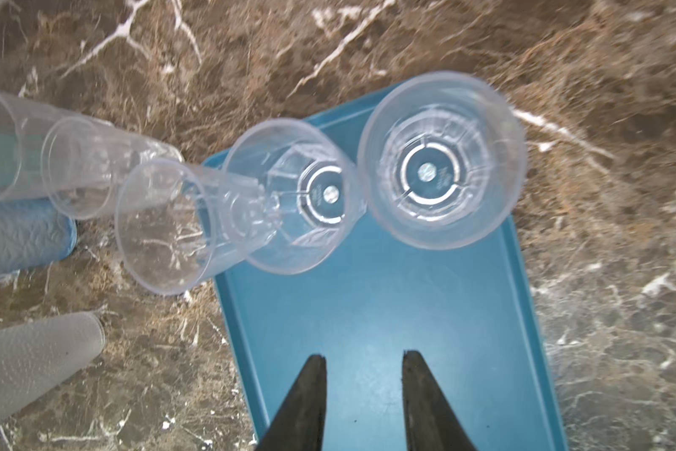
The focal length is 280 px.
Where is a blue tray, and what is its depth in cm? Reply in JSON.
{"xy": [391, 297], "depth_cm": 24.7}
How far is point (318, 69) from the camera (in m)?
0.253
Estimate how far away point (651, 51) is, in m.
0.200
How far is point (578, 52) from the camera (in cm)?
21.0
